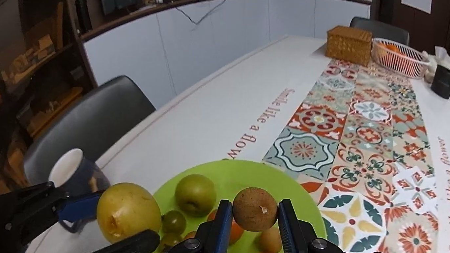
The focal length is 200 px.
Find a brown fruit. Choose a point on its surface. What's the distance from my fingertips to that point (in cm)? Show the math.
Where the fingertips would meet: at (256, 206), depth ~ 12.9 cm
Brown fruit: at (254, 209), depth ~ 11.4 cm
Ahead = object depth - fingertip depth = 11.4 - 12.9 = -1.5 cm
Right of the fingertips ~ -0.1 cm
Down from the fingertips ~ -0.3 cm
Straight-line distance = sqrt(ahead**2 + right**2 + down**2) = sqrt((-1.5)**2 + (-0.1)**2 + (-0.3)**2) = 1.5 cm
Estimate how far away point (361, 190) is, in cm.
25.1
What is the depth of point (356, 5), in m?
1.17
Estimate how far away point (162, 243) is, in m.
0.18
